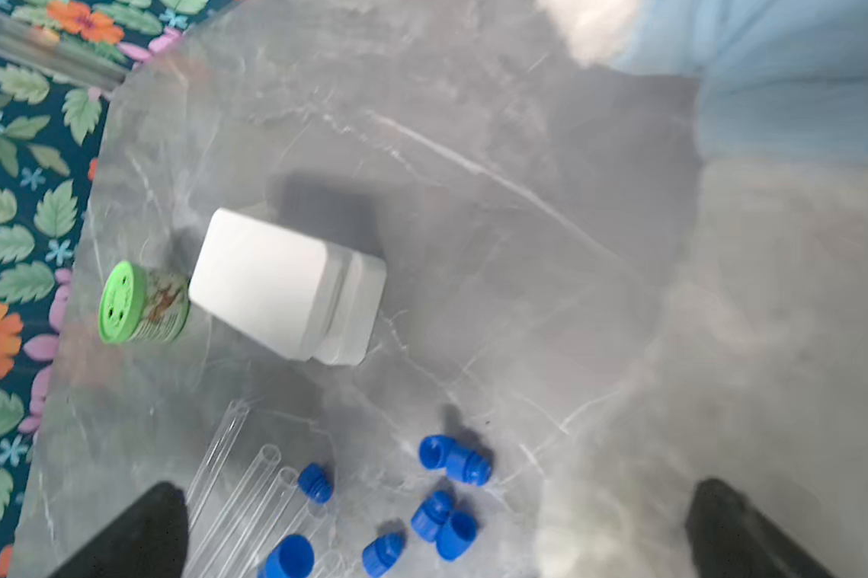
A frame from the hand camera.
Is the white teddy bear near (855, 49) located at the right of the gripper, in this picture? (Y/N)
Y
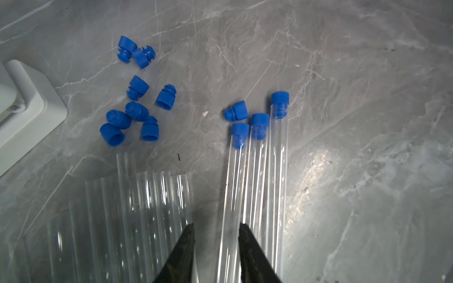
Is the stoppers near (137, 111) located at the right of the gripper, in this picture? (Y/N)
N
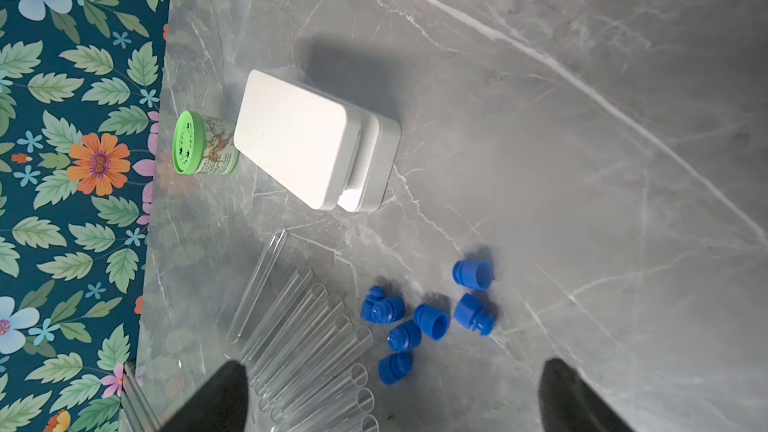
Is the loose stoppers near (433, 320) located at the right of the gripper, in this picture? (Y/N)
Y
